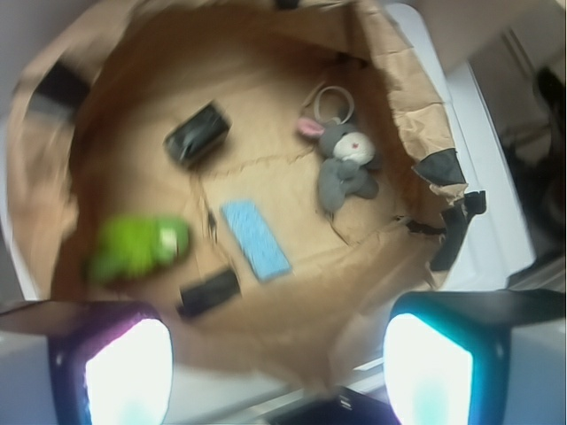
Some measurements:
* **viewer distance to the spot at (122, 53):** 18.3 centimeters.
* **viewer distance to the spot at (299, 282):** 24.2 centimeters.
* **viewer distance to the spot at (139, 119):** 23.9 centimeters.
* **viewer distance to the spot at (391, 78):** 14.9 centimeters.
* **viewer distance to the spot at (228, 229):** 24.1 centimeters.
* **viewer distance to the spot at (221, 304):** 23.6 centimeters.
